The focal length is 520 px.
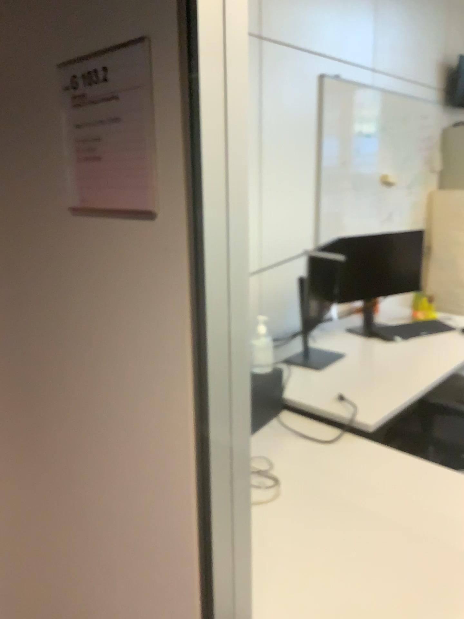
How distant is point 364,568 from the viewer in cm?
112

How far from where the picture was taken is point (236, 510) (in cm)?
77

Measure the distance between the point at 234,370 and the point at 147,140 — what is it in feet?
1.07

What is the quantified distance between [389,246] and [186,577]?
5.32 feet

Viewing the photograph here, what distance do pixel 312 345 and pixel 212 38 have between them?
1990mm

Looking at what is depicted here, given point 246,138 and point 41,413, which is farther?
point 41,413

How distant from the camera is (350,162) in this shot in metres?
2.12

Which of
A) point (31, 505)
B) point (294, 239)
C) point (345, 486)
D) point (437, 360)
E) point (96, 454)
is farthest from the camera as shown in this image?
point (294, 239)

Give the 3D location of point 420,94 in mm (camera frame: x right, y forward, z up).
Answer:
(683, 1888, 750)

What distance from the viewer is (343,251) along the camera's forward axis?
2279 mm

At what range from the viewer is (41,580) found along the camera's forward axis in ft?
3.75

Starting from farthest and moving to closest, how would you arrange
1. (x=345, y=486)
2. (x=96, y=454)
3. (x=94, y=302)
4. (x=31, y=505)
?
(x=345, y=486) → (x=31, y=505) → (x=96, y=454) → (x=94, y=302)

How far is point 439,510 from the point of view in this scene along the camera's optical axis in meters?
1.29

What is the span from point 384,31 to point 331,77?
0.26 m

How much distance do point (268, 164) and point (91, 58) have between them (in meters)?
1.72

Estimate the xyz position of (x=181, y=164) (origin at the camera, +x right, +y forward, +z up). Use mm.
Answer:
(-62, 653, 172)

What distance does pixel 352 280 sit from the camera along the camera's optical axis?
226cm

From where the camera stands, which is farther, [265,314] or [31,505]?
[265,314]

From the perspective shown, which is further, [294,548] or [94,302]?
[294,548]

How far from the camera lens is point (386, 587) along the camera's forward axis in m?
1.06

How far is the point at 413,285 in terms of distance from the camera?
205 centimetres

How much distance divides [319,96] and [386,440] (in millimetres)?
1426

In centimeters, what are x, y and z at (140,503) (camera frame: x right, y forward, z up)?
(-15, 85, -33)
